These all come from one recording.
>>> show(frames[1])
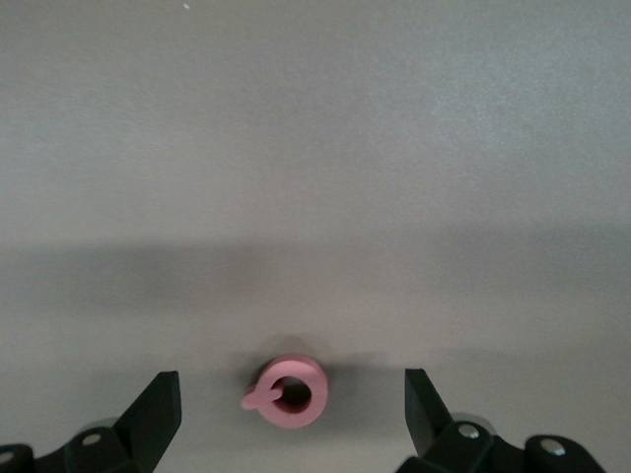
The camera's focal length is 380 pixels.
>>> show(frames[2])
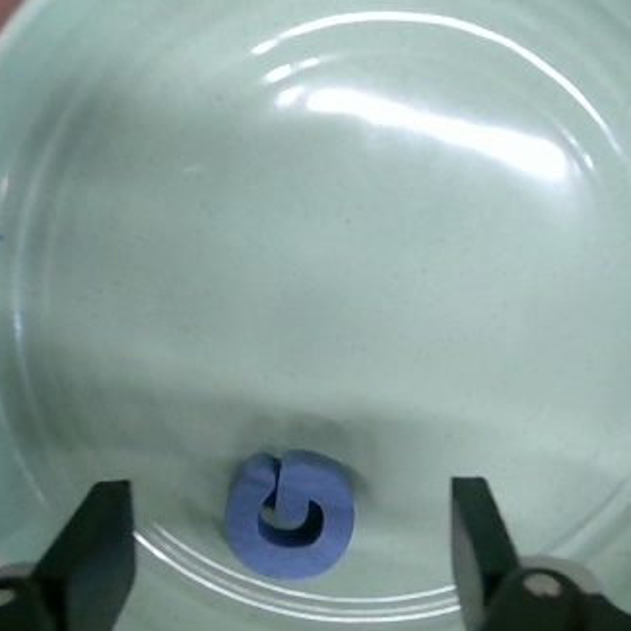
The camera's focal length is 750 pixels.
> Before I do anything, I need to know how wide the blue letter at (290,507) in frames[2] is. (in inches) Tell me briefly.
Looks like 1.2 inches.
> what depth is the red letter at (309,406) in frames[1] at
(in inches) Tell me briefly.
Roughly 6.8 inches from the viewpoint.
